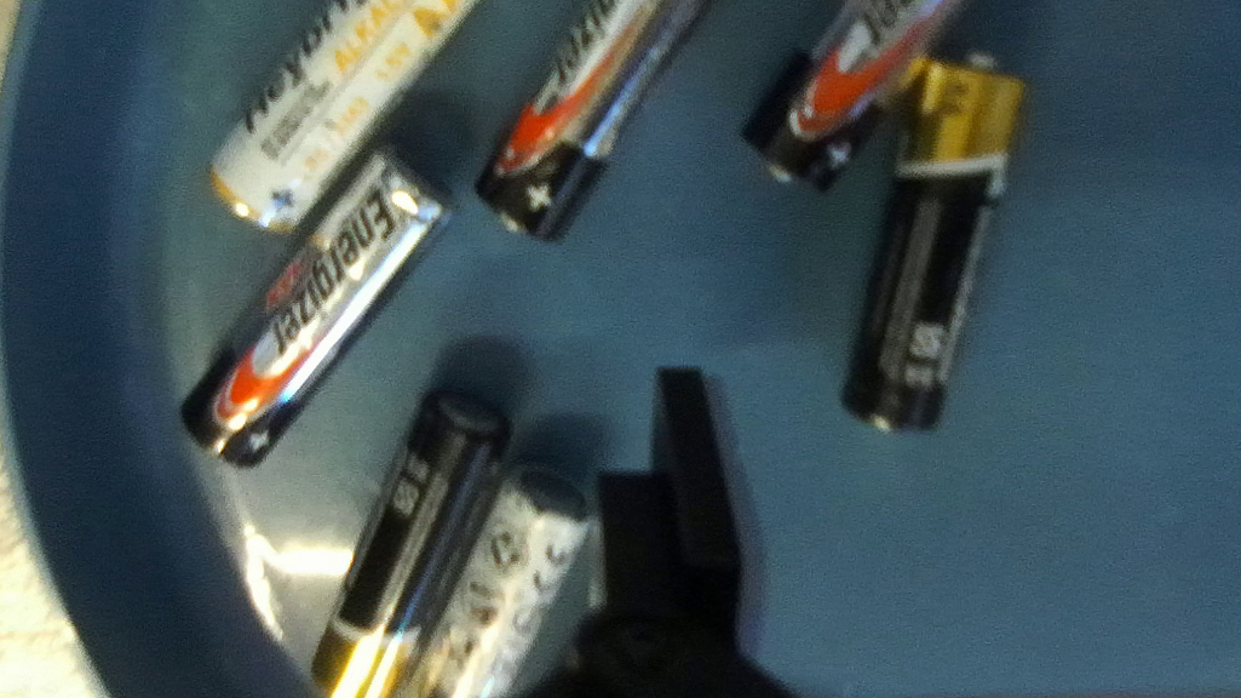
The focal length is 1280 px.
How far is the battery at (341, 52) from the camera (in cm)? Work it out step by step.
Actual size: about 1.4 cm
Opposite edges: (310, 27), (397, 97)
Size in the image = sqrt((397 - 310)^2 + (97 - 27)^2) = 112 px
Depth = focal length * actual size / size in the image = 1280 * 1.4 / 112 = 16.0 cm
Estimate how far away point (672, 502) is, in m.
0.123
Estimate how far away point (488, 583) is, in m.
0.186
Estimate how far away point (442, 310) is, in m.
0.186
